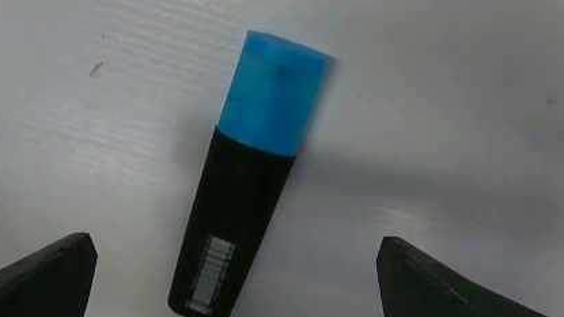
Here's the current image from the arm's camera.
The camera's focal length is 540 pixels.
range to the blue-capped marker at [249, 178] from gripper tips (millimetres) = 29
